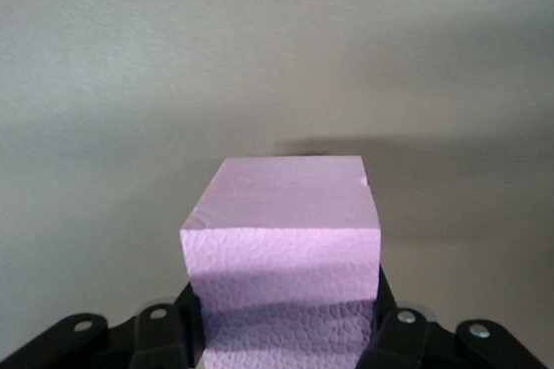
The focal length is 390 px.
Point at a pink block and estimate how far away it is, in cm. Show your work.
Pixel: (280, 232)
Edges: (187, 266), (378, 266)
Size in pixels = 378 − 187 = 191 px
Actual size ≈ 5.9 cm
Distance = focal length × actual size / size in pixels = 390 × 5.9 / 191 = 12.0 cm
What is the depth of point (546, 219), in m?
0.22
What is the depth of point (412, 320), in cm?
11.1
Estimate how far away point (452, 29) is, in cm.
19.3
